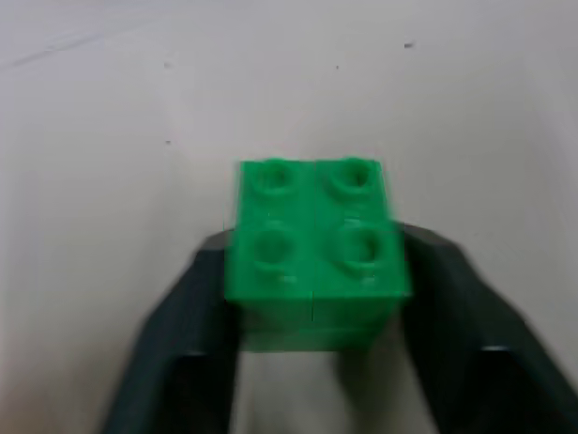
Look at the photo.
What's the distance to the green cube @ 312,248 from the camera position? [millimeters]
72
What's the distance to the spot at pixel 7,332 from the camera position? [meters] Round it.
0.10
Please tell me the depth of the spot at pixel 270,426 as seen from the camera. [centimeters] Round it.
8
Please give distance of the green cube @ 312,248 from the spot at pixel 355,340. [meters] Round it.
0.03
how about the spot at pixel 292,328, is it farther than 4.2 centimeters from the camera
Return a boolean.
true
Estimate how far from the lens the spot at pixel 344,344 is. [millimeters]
87
